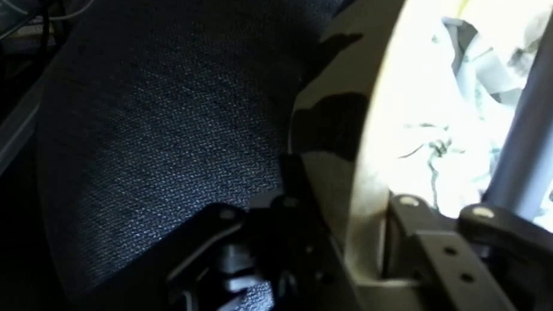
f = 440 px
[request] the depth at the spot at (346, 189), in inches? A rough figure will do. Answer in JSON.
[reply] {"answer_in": 5}
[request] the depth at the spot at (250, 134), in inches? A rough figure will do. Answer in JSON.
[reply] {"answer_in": 12}
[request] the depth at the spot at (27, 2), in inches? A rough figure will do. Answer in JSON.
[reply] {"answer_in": 19}
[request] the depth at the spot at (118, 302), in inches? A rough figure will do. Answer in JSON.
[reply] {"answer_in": 3}
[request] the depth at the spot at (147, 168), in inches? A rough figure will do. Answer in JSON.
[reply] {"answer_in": 11}
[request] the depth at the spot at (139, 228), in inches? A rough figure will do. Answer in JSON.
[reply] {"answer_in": 11}
